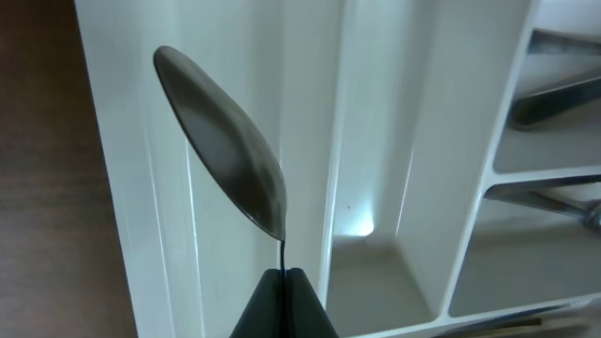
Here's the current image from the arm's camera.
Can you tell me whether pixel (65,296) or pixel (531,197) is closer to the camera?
Pixel (65,296)
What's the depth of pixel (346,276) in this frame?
23.3 cm
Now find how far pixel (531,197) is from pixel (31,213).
31.7 cm
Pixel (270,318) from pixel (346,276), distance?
17.6 cm
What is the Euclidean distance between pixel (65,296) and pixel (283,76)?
18.1 cm
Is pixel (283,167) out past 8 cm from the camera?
Yes
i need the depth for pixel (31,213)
17.7 cm
